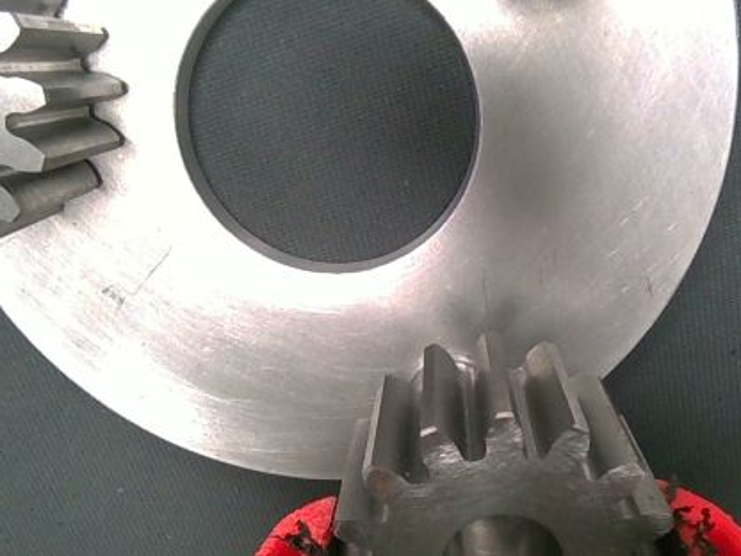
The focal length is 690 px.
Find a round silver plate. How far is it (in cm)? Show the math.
Position in the image: (244, 353)
Endpoints: (95, 193), (716, 193)
Span in pixels = 716 - 95 = 621 px
Physical span ~ 10.7 cm
Distance from the camera = focal length * physical span / span in pixels = 690 * 10.7 / 621 = 11.9 cm
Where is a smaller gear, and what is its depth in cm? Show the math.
Position in the image: (542, 514)
Endpoints: (339, 512), (670, 512)
Span in pixels = 670 - 339 = 331 px
Physical span ~ 3.9 cm
Distance from the camera = focal length * physical span / span in pixels = 690 * 3.9 / 331 = 8.1 cm
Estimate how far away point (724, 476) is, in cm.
15.2
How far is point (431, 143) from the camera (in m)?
0.120
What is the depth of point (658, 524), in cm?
8.0
